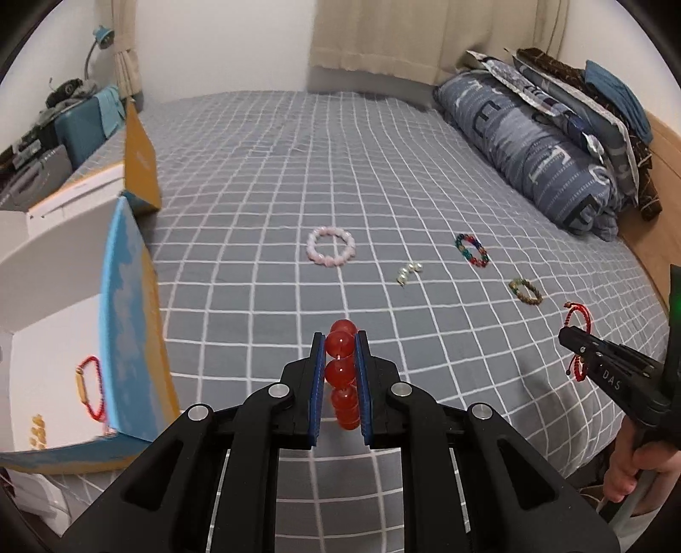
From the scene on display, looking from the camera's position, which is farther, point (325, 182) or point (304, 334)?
point (325, 182)

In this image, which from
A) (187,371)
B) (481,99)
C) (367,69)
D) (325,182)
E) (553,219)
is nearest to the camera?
(187,371)

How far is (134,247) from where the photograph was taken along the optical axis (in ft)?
0.674

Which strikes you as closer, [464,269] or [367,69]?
[464,269]

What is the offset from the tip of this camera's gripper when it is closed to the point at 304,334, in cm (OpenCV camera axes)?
(-3.4, 2.0, 12.6)

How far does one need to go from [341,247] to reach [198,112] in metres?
0.909

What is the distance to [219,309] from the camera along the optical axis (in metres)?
0.261

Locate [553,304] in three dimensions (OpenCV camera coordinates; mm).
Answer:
(351, 42, 321)

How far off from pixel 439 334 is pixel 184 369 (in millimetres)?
271

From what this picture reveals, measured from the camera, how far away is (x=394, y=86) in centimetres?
94.0

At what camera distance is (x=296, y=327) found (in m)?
0.260

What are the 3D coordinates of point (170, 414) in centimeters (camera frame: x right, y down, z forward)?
(-13.7, 11.0, 16.0)

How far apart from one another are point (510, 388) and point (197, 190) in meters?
0.584

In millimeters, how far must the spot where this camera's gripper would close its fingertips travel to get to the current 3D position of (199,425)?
84

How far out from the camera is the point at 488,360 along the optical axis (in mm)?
253

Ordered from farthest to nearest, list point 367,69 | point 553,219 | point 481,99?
point 367,69 > point 481,99 > point 553,219

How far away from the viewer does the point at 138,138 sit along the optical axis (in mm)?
234

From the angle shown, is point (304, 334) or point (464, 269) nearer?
point (304, 334)

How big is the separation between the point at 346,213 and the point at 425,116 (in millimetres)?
845

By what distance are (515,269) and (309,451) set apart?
0.400 m

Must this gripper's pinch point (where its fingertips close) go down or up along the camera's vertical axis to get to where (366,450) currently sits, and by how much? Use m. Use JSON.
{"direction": "down", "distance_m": 0.107}

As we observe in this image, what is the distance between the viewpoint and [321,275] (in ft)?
1.011

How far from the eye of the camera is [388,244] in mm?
364

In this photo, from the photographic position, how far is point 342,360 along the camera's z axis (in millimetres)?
115

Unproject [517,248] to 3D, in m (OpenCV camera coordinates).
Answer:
(0.334, -0.057, 0.404)

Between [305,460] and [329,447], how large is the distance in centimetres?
2.3

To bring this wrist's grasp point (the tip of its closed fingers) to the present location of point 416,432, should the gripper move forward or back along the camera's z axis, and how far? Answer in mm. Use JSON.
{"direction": "back", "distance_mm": 74}
